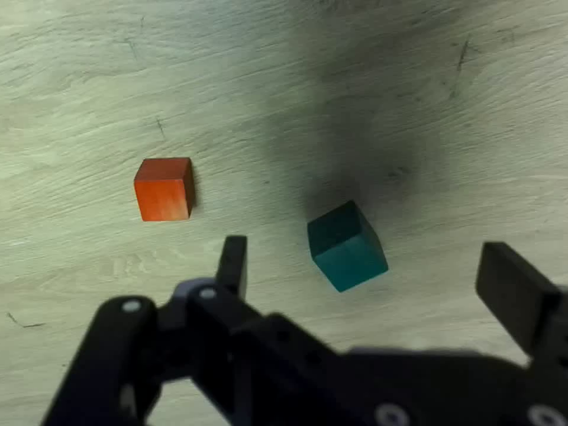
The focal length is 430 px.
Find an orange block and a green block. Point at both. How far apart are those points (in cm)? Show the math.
Orange block: pixel (163, 182), depth ≈ 33.6 cm
Green block: pixel (344, 243), depth ≈ 35.3 cm
Difference in the image plane ≈ 15.1 cm
Depth difference = 35.3 − 33.6 = 1.7 cm
Straight-line distance = √(difference in the image plane² + depth difference²) = √(15.1² + 1.7²) = 15.2 cm
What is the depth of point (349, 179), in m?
0.38
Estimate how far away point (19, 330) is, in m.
0.47
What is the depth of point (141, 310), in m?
0.11
